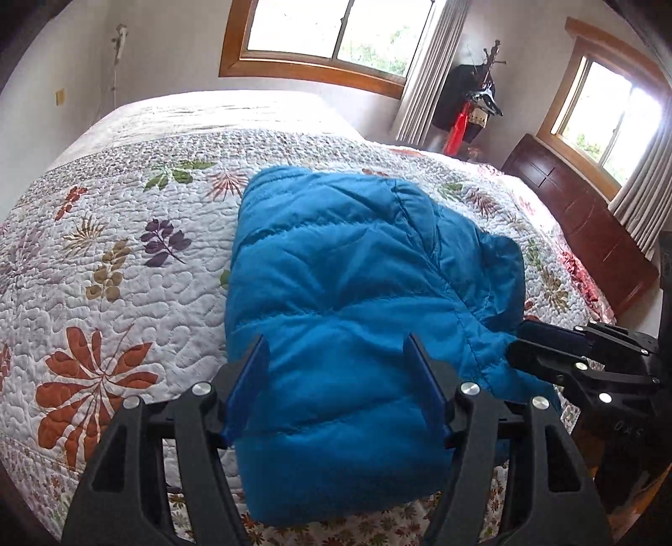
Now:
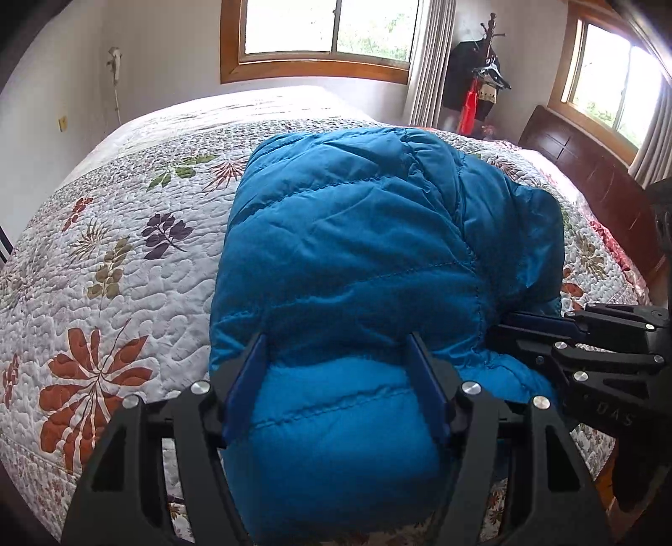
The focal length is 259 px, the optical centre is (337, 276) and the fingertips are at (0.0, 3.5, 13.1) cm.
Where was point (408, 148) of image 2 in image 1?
[396, 198]
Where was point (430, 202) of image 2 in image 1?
[412, 245]
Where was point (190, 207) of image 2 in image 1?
[188, 217]
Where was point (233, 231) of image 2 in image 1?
[244, 252]
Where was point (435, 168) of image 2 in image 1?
[418, 218]
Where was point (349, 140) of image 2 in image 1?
[348, 186]
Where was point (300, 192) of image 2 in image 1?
[306, 225]
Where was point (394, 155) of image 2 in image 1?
[385, 204]
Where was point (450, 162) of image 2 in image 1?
[430, 213]
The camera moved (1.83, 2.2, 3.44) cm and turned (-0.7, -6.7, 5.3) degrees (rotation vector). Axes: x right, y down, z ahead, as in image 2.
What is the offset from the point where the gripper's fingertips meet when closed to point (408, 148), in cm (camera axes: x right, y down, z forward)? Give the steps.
Same point in image 1: (396, 198)
Lens distortion: too large to triangulate
Depth ≈ 16.2 cm
Right of the camera ≈ 5.0 cm
Down from the camera ≈ -9.1 cm
From the fingertips = (right, down, depth) − fingertips = (5.0, -9.1, 16.2) − (0.0, 3.5, 13.1) = (5.0, -12.6, 3.1) cm
Between the fingers? no
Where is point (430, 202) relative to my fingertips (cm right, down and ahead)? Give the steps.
Same point in image 1: (412, 245)
Lens distortion: too large to triangulate
Depth ≈ 14.1 cm
Right of the camera ≈ 5.5 cm
Down from the camera ≈ -4.4 cm
From the fingertips = (right, down, depth) − fingertips = (5.5, -4.4, 14.1) − (0.0, 3.5, 13.1) = (5.5, -7.9, 1.0) cm
Between the fingers? no
